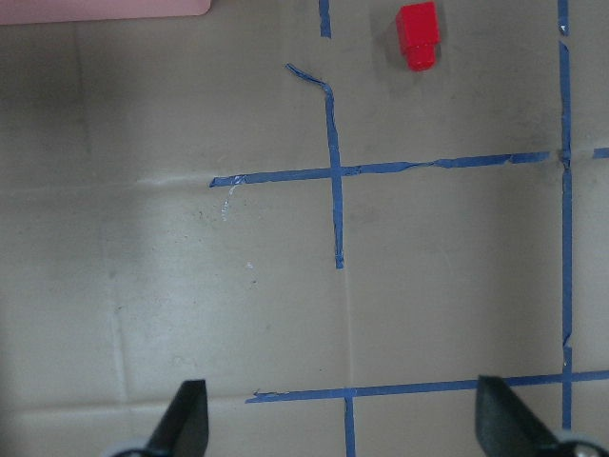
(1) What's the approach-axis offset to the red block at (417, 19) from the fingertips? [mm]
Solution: Roughly 277 millimeters ahead of the tips.
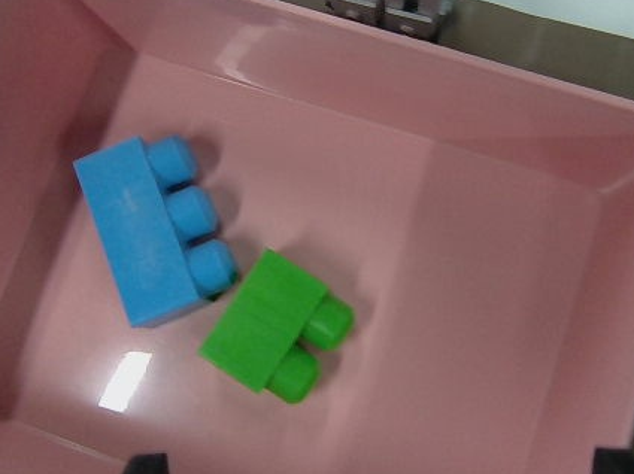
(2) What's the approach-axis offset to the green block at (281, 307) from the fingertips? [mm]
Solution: Roughly 188 millimeters ahead of the tips.
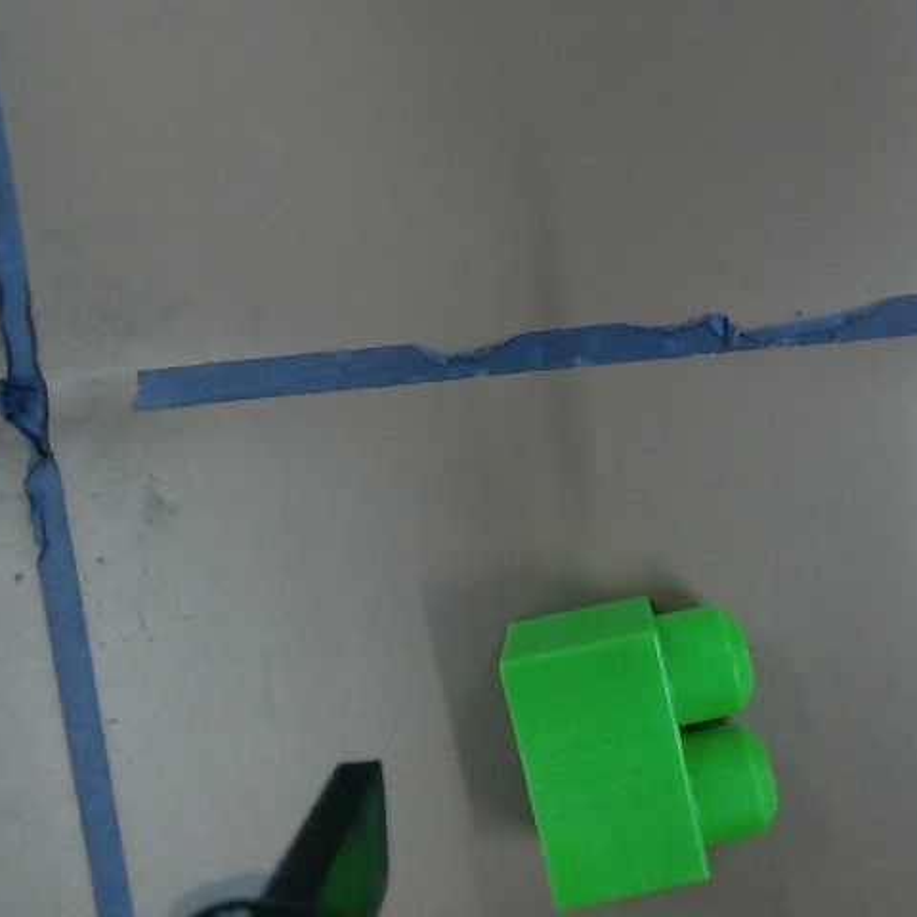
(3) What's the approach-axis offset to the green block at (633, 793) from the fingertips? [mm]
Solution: Roughly 46 millimeters ahead of the tips.
